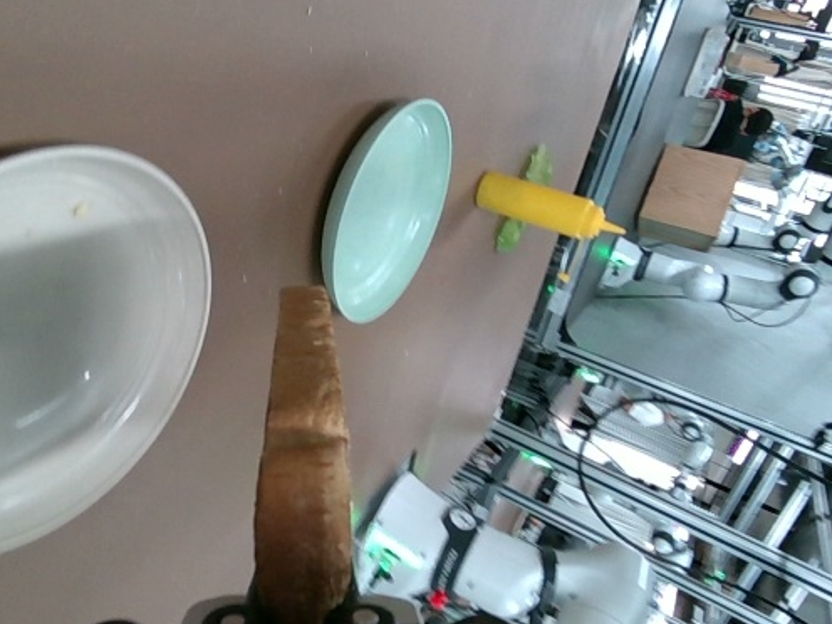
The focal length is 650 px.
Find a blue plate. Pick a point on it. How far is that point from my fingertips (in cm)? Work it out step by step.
Where the fingertips would meet: at (308, 568), depth ≈ 16.4 cm
Blue plate: at (386, 205), depth ≈ 60.4 cm
Ahead = object depth − fingertip depth = 60.4 − 16.4 = 44.0 cm
Right of the fingertips ≈ 4.5 cm
Down from the fingertips ≈ -17.1 cm
Distance = √(ahead² + right² + down²) = √(44.0² + 4.5² + (-17.1)²) = 47.4 cm
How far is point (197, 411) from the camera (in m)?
0.470
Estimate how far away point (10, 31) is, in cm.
25.4
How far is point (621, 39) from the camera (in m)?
1.269
